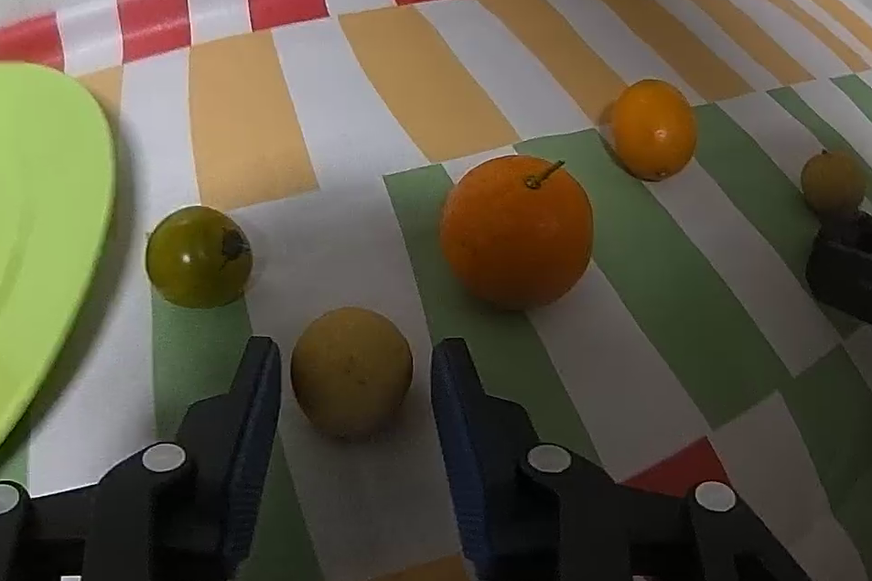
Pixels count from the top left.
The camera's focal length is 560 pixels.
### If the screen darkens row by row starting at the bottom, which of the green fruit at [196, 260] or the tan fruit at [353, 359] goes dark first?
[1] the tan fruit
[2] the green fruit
1

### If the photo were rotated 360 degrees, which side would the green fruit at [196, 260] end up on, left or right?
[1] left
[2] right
1

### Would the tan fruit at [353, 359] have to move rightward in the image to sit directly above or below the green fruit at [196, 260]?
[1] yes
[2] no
2

